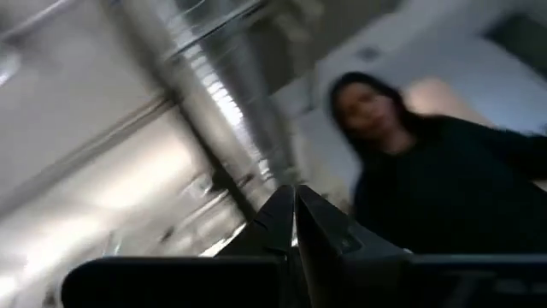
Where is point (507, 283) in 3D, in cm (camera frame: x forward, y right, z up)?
(3.6, 3.1, -1.7)

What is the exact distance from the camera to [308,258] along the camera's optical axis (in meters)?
0.085

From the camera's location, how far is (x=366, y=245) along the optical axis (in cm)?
6.3

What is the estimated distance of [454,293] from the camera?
0.036m

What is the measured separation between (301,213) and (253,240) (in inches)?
1.19

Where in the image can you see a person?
[444, 171]

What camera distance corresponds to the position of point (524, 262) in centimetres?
3.6

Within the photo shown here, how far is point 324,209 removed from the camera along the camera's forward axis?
8.3cm

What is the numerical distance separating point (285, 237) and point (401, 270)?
31mm

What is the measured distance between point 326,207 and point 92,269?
0.208ft

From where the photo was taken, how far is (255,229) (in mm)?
69

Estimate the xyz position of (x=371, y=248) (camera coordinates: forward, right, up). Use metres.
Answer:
(0.062, 0.022, -0.021)

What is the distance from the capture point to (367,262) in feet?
0.181

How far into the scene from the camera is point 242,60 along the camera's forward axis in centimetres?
203.7

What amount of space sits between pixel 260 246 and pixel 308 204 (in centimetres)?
2.8
